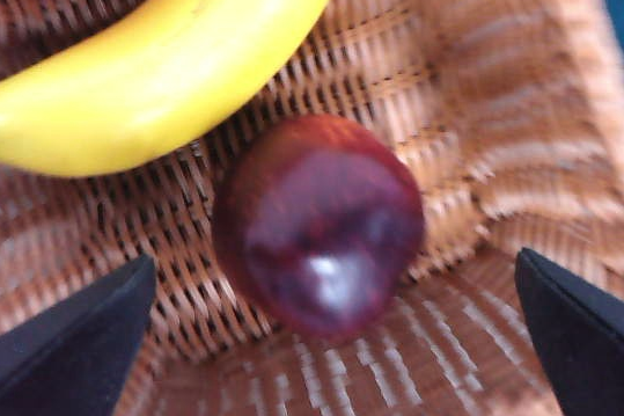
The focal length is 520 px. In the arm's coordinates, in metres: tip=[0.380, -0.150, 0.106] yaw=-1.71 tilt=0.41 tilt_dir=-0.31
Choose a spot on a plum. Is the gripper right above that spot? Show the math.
Plum: pixel (321, 226)
Going straight down, the gripper lands at: (339, 259)
Gap right in the image ≈ -0.005 m
Gap up in the image ≈ 0.008 m
Image right, in the arm's axes = (cos(yaw), sin(yaw)) = (cos(-1.71), sin(-1.71)) = (-0.139, -0.990)
Image up, in the arm's axes = (-sin(yaw), cos(yaw)) = (0.990, -0.139)
Move = gap right × image right + gap up × image up = -0.005 × (-0.139, -0.990) + 0.008 × (0.990, -0.139) = (0.009, 0.004) m
New position = tip + move = (0.380, -0.150) + (0.009, 0.004) = (0.389, -0.146) m
Distance to move = √(0.009² + 0.004²) = 0.010 m
Lined up (within 0.02 m)? 0.010 < 0.02, so yes
